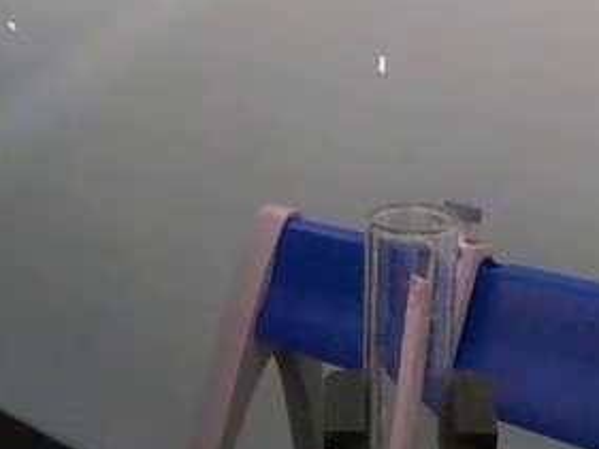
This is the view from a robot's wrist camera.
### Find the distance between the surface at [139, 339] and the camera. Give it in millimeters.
721 mm.

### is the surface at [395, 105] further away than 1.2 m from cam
Nope.

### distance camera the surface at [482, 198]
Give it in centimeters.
50.7 cm.

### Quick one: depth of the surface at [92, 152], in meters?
0.742 m.

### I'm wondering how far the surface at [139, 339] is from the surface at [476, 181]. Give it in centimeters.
34.2 cm.

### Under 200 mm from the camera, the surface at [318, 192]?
Nope.

